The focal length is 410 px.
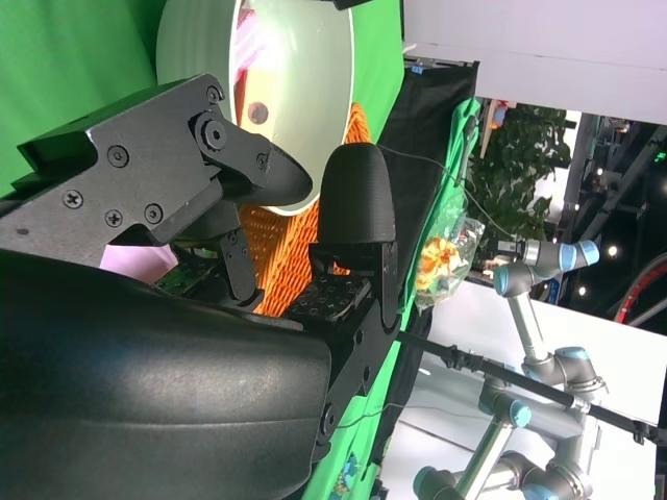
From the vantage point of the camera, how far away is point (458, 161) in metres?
1.101

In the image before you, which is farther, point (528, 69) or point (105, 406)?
point (528, 69)

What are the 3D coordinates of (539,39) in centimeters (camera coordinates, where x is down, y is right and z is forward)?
(-111.9, 106.4, 212.9)

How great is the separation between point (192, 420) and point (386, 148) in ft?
3.504

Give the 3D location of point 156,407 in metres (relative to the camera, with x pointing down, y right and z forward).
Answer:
(0.026, -0.030, 0.066)

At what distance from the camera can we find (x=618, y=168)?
5309 mm

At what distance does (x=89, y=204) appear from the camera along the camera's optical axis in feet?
0.279

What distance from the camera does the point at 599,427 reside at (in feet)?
4.756

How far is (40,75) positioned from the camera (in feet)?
0.713

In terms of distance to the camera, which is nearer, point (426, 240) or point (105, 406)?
point (105, 406)

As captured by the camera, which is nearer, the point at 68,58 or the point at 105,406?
the point at 105,406

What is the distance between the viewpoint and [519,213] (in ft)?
12.557

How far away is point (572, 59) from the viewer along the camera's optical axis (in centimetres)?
215.0

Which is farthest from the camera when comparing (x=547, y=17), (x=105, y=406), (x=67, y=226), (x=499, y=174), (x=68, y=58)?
(x=499, y=174)

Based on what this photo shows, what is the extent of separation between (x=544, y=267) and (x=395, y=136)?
1.842 feet

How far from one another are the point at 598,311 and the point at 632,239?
3.471ft

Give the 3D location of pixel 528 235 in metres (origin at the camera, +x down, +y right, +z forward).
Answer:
(-0.128, 1.801, 3.827)

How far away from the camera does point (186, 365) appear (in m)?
0.071

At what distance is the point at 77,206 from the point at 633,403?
6.758ft

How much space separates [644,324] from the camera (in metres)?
5.063

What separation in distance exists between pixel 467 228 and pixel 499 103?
225.3 cm

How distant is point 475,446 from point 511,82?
6.638 feet

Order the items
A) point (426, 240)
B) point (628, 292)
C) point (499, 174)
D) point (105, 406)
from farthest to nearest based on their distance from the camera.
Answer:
1. point (628, 292)
2. point (499, 174)
3. point (426, 240)
4. point (105, 406)
